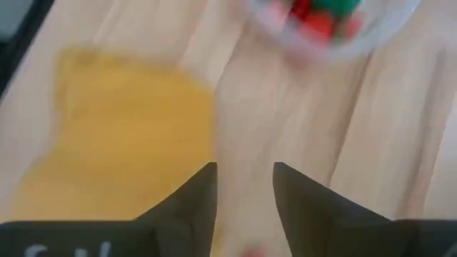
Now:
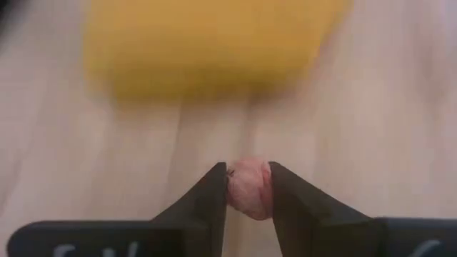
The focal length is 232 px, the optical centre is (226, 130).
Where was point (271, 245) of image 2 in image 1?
out of view
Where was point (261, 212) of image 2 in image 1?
moved
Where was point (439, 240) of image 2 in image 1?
on the gripper
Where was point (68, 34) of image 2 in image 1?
[9, 204]
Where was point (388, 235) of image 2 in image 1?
on the gripper
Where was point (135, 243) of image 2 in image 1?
on the gripper
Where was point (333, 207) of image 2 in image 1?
on the gripper
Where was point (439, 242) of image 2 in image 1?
on the gripper
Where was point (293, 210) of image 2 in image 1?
on the gripper
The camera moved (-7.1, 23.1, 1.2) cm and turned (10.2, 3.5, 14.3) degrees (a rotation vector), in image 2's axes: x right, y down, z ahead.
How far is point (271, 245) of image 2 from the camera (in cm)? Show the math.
Same point in image 1: out of view, so can't triangulate
Estimated depth ≈ 13.4 cm
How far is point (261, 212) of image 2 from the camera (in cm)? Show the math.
Same point in image 1: it moved, so can't triangulate
Estimated depth ≈ 9.4 cm
